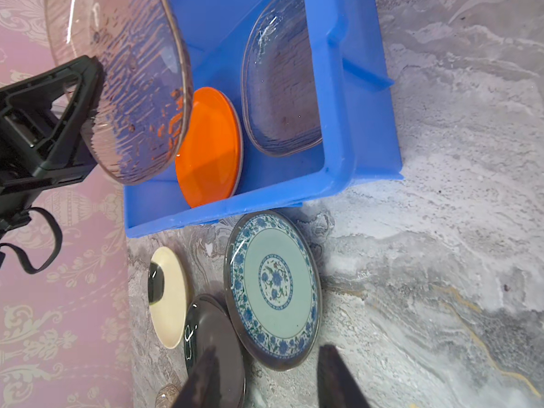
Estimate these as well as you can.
Q1. Align with the orange plate near 210,152: left or right?
A1. Left

Q2. Given the gripper's current pointing direction, how far ahead of the fingertips is the orange plate near 210,152? Report lengths in centimeters. Roughly is fine.
A2. ~32cm

